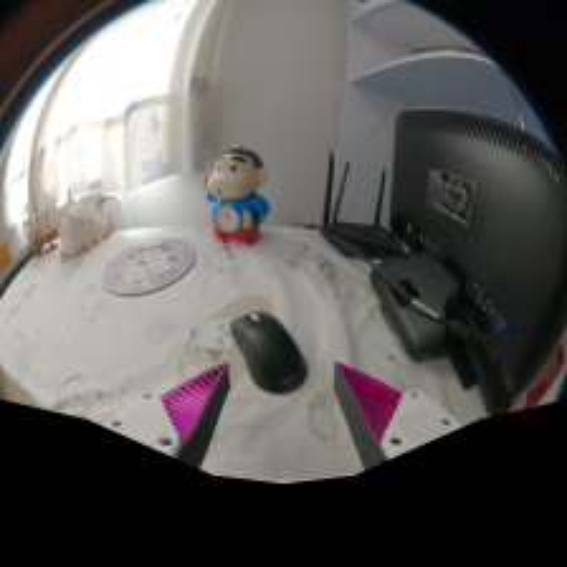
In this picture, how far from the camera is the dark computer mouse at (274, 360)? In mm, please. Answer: 240 mm.
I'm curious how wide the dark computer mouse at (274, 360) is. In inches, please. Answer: 2.5 in.
